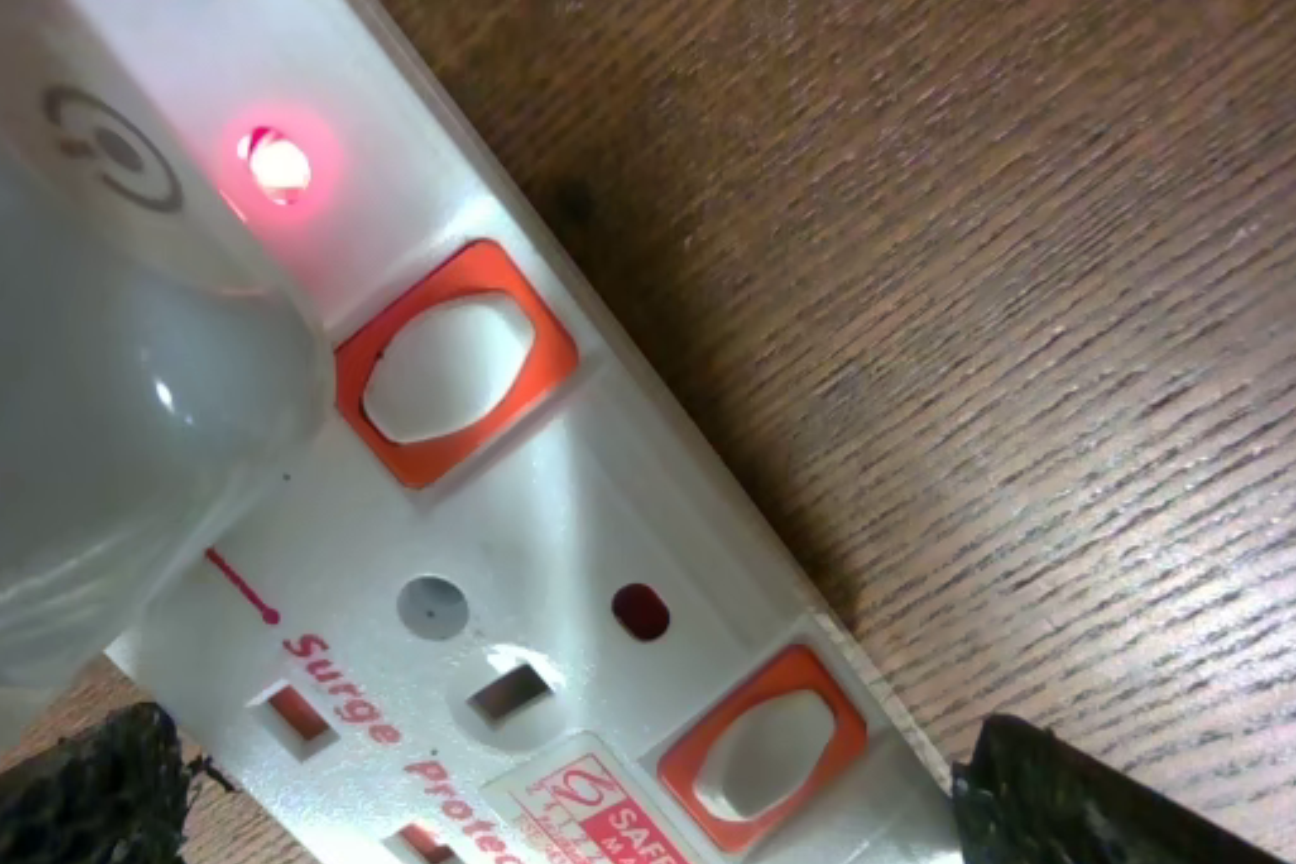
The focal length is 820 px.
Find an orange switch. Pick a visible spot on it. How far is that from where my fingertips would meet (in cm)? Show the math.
Where the fingertips would meet: pixel (577, 750), depth ~ 9.5 cm
Orange switch: pixel (779, 738), depth ~ 9.0 cm
Ahead = object depth - fingertip depth = 9.0 - 9.5 = -0.5 cm
Right of the fingertips ~ 2.2 cm
Down from the fingertips ~ -0.3 cm
Straight-line distance = sqrt(ahead**2 + right**2 + down**2) = sqrt((-0.5)**2 + 2.2**2 + (-0.3)**2) = 2.3 cm
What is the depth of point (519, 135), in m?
0.092
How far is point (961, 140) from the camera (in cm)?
9.0
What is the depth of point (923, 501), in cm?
10.4
